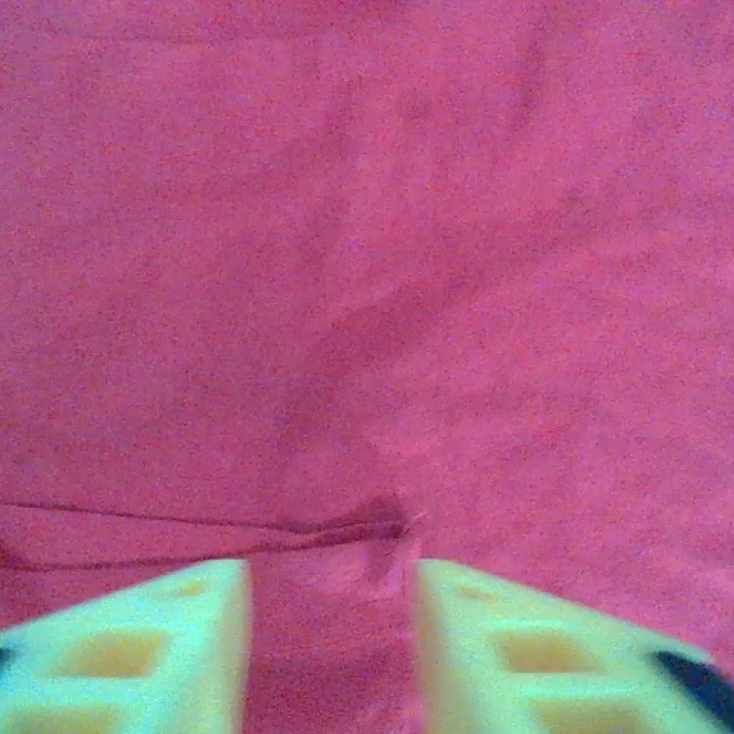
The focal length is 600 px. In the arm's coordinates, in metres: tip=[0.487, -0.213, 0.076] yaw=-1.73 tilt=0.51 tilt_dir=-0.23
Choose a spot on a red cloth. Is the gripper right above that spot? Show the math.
Red cloth: at (314, 276)
Going straight down, the gripper lands at: (321, 527)
Offset right in the image ≈ -0.001 m
Offset up in the image ≈ 0.060 m
Image right, in the arm's axes = (cos(yaw), sin(yaw)) = (cos(-1.73), sin(-1.73)) = (-0.159, -0.987)
Image up, in the arm's axes = (-sin(yaw), cos(yaw)) = (0.987, -0.159)
Move = offset right × image right + offset up × image up = -0.001 × (-0.159, -0.987) + 0.060 × (0.987, -0.159) = (0.059, -0.009) m
New position = tip + move = (0.487, -0.213) + (0.059, -0.009) = (0.546, -0.222) m
Distance to move = √(0.059² + (-0.009)²) = 0.060 m
Lined up (within 0.02 m)? 0.060 ≥ 0.02, so no
